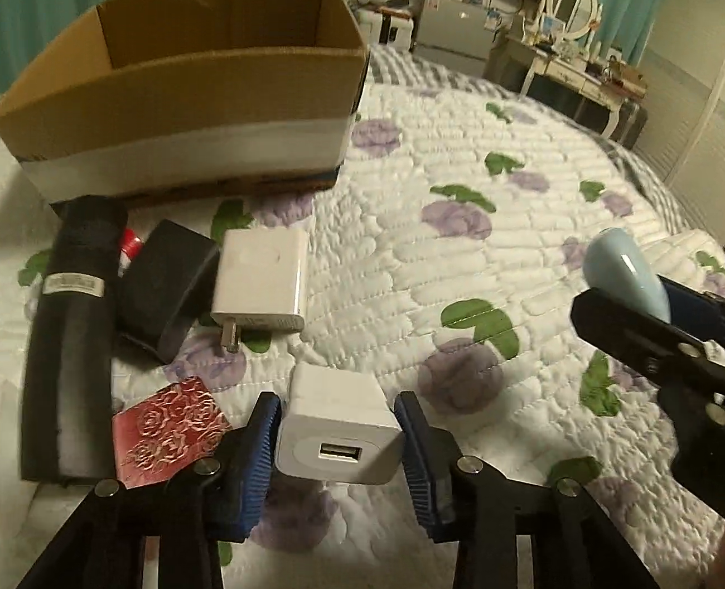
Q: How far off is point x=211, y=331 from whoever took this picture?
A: 18.6cm
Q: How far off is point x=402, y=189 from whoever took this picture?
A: 26.9cm
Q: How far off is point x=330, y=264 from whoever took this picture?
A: 22.4cm
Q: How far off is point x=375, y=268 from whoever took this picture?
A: 22.5cm
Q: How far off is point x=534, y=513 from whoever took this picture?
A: 6.1cm
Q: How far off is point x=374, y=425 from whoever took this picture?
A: 9.2cm
